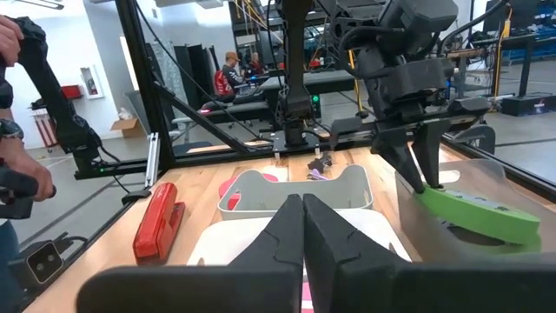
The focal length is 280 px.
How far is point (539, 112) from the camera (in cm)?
348.4
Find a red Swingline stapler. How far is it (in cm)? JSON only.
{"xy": [155, 236], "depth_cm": 39.1}
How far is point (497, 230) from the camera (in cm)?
25.0
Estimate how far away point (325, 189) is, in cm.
45.4
